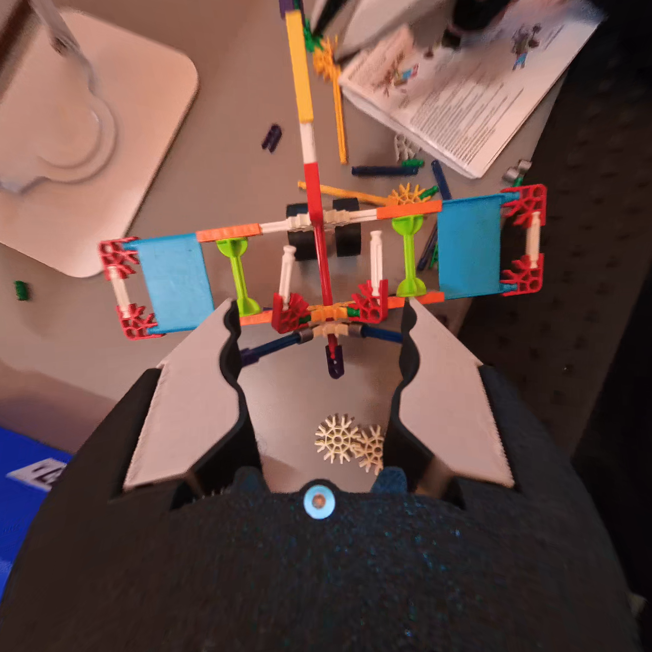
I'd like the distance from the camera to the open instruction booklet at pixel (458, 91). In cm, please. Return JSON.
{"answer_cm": 22.6}
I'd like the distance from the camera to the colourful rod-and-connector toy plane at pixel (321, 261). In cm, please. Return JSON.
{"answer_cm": 16.1}
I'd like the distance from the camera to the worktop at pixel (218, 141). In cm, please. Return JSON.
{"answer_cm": 24.9}
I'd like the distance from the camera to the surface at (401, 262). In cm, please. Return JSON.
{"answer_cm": 23.4}
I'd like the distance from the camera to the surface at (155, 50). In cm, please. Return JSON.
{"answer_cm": 25.4}
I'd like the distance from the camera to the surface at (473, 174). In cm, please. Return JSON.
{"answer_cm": 22.5}
